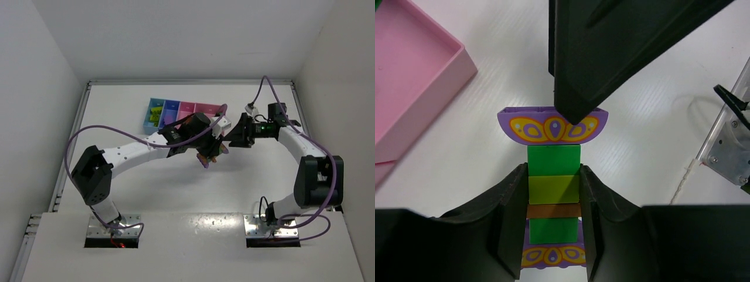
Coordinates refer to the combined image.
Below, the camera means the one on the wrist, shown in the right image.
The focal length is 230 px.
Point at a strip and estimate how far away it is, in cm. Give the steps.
Position in the image: (554, 176)
Edge pixels: (553, 175), (554, 204)
Span in the image = sqrt((554 - 553)**2 + (204 - 175)**2) = 29 px
True span ~ 1.8 cm
Distance = focal length * true span / span in the image = 230 * 1.8 / 29 = 14.3 cm
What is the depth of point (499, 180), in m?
0.29
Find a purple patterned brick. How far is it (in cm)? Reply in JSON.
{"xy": [552, 126], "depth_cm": 12.9}
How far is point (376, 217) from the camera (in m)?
0.03
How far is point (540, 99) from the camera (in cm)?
30.0
